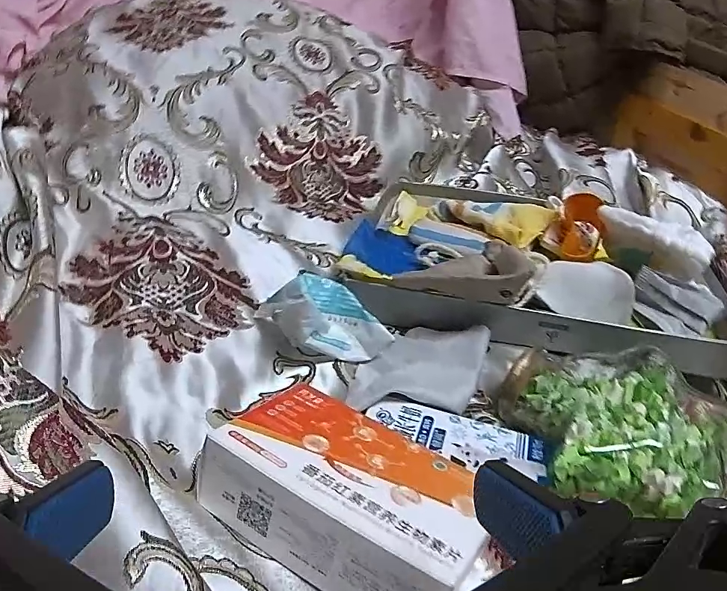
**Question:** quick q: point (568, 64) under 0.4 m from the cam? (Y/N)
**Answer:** N

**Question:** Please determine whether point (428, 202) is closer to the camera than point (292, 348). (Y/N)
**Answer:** N

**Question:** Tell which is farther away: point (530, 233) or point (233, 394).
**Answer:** Point (530, 233)

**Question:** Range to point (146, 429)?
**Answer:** Around 0.276 m

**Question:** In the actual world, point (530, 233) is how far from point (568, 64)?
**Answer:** Around 0.433 m

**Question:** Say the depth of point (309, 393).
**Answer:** Around 0.292 m

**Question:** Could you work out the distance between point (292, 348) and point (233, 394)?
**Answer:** Around 0.078 m

